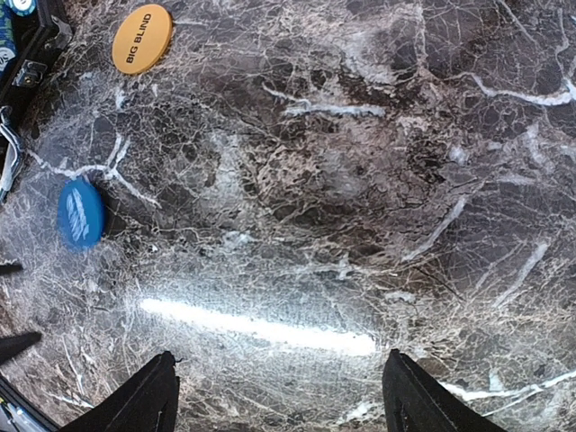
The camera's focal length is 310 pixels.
Q: How far does the arm still need to advance before the fingertips are even with the orange button near column 142, row 36? No need to be exact.
A: Roughly 5 in.
Q: What is the Euclidean distance from the gripper fingertips to the blue button near column 81, row 207? No need to be exact.
A: Roughly 7 in.
Q: Looking at the wrist feed, should the fingers be moved up or down to point at the orange button near column 142, row 36?
A: Up.
